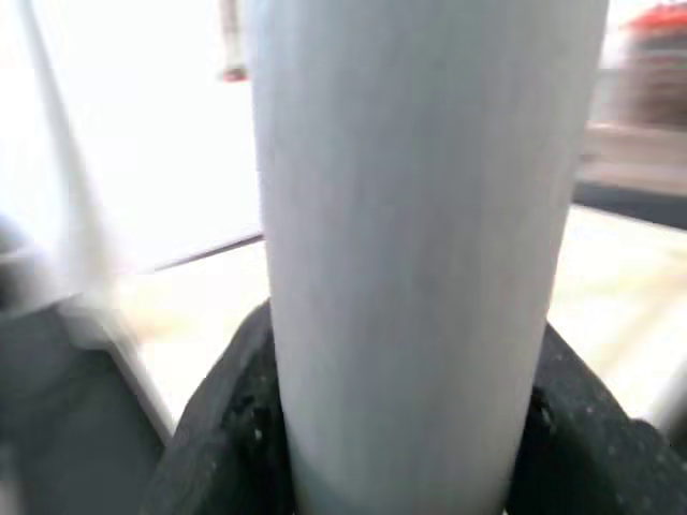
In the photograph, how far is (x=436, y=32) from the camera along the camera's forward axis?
0.134 ft

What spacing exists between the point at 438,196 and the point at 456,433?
2.9 cm

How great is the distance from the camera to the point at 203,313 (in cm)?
29.8

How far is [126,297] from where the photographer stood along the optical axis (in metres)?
0.303

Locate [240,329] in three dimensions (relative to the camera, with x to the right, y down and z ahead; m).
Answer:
(-0.017, 0.012, 0.071)

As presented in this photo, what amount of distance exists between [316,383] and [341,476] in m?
0.013

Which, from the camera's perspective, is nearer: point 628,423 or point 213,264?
point 628,423

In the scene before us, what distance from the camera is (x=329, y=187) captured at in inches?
1.93

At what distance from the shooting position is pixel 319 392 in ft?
0.174

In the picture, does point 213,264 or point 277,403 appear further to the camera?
point 213,264

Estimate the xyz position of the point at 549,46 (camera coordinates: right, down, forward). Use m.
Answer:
(0.020, -0.020, 0.042)

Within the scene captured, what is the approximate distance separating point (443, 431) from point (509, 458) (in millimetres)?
14

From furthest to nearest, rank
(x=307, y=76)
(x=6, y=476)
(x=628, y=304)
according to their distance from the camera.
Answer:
1. (x=628, y=304)
2. (x=6, y=476)
3. (x=307, y=76)

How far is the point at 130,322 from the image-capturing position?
0.926 feet

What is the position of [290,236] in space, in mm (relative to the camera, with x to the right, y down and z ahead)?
(-7, -2, 52)

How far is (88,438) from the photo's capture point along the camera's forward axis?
0.223m

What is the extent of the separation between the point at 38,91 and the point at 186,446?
12.51 inches

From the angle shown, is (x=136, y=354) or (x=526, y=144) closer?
(x=526, y=144)

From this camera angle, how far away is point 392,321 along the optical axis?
0.050 metres

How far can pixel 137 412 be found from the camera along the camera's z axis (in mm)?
238

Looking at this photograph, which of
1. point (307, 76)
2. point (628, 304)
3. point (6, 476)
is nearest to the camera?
point (307, 76)
